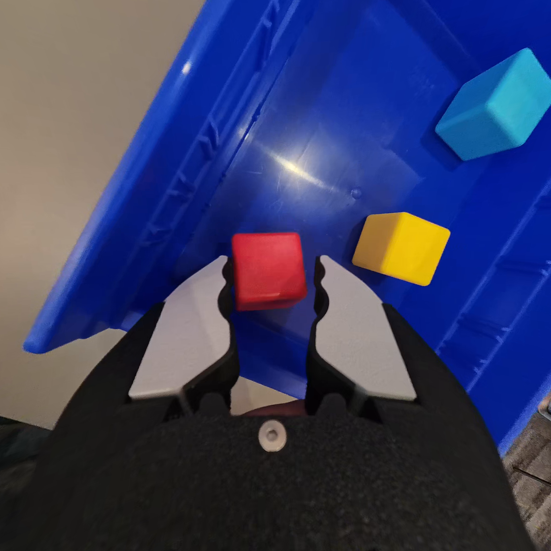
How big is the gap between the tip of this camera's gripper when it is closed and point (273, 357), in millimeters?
64

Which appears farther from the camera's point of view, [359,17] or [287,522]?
[359,17]

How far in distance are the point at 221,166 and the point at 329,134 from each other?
8.5 centimetres

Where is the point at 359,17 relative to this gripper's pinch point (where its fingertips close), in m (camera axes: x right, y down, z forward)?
(0.057, -0.166, 0.014)

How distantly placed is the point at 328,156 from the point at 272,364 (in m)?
0.154

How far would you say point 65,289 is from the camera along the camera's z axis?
6.6 cm

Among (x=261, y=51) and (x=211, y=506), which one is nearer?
(x=211, y=506)

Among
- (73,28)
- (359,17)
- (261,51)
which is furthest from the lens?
(359,17)

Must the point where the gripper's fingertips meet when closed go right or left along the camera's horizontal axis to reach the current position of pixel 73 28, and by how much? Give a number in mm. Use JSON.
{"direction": "left", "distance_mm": 114}

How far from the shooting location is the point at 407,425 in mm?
55

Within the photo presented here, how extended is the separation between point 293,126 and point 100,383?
7.06 inches

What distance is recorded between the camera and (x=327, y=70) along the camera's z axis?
0.160 m

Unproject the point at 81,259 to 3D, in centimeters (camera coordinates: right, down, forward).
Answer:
(-5.5, -0.5, 6.5)

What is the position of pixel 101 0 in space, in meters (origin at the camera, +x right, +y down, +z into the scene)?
(-0.099, -0.156, 0.131)

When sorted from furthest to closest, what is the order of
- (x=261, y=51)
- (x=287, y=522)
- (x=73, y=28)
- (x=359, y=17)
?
(x=359, y=17) → (x=73, y=28) → (x=261, y=51) → (x=287, y=522)

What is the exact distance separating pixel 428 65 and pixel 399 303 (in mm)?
187

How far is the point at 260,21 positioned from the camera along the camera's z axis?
0.082 metres

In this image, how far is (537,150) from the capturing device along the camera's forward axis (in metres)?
0.170

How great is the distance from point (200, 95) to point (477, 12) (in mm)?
213

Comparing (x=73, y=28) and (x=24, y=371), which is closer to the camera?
(x=73, y=28)

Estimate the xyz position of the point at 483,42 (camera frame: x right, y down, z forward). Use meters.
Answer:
(0.149, -0.167, 0.166)

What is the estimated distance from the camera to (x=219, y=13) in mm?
61

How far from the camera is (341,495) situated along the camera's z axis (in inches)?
1.63

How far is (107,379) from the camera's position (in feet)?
0.209

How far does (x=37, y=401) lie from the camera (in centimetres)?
16.7

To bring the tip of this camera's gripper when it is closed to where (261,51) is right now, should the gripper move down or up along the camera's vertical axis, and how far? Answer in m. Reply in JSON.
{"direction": "up", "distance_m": 0.086}

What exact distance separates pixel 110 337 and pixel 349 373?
6.93 inches
